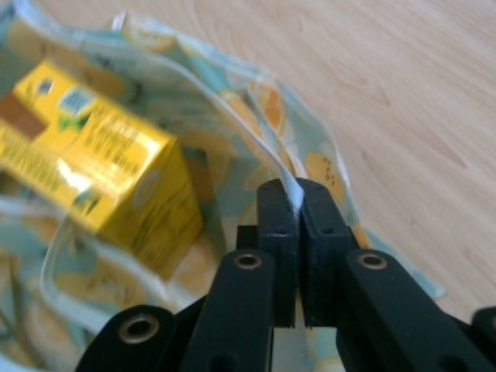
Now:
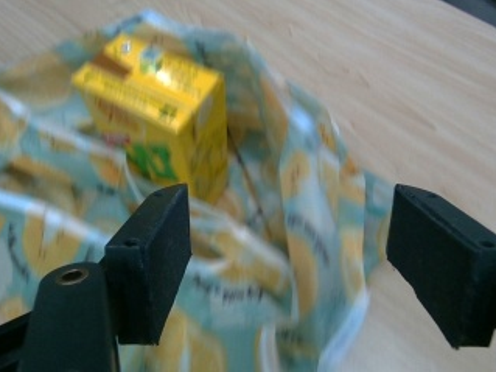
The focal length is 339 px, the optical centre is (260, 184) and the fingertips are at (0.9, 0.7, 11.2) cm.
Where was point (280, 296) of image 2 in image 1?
out of view
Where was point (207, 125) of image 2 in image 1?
[155, 196]
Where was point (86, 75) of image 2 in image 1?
out of view
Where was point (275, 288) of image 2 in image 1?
out of view
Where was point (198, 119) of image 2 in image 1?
[134, 201]
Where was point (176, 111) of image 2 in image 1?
[99, 200]
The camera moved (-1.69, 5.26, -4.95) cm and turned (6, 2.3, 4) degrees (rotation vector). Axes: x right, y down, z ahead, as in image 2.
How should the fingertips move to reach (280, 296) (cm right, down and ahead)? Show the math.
In image 1: out of view, so can't triangulate
Depth by eye ≈ 18.3 cm
Right of the camera = (x − centre x) × depth ÷ focal length = (280 − 260) × 18.3 ÷ 339 = 1.1 cm
Down from the camera = (y − centre y) × depth ÷ focal length = (296 − 184) × 18.3 ÷ 339 = 6.0 cm
Offset = (right, down, depth) − fingertips = (1.1, 6.0, 18.3) − (0.9, 0.7, 11.2) = (0.2, 5.3, 7.1) cm
If I closed now, would that point be between the fingertips? no
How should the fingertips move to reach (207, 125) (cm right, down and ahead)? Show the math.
In image 1: (155, 196)
Lens distortion: small
With the camera's turn undone = (155, 196) rotated by (-6, -2.3, -4) degrees = (141, 240)
Parallax in y = 240 − 125 = 115 px
Pixels from centre = 240 − 184 = 56 px
Depth = (focal length × move down − pixels from centre × move ahead) ÷ parallax = (339 × 5.26 − 56 × (-4.95)) ÷ 115 = (1783.14 − (-277.2)) ÷ 115 = 2060.34 ÷ 115 = 17.9 cm
Right of the camera = (x − centre x) × depth ÷ focal length = (207 − 260) × 17.9 ÷ 339 = -2.8 cm
Down from the camera = (y − centre y) × depth ÷ focal length = (125 − 184) × 17.9 ÷ 339 = -3.1 cm
Offset = (right, down, depth) − fingertips = (-2.8, -3.1, 17.9) − (0.9, 0.7, 11.2) = (-3.7, -3.8, 6.7) cm
If I closed now, would that point be between the fingertips? no
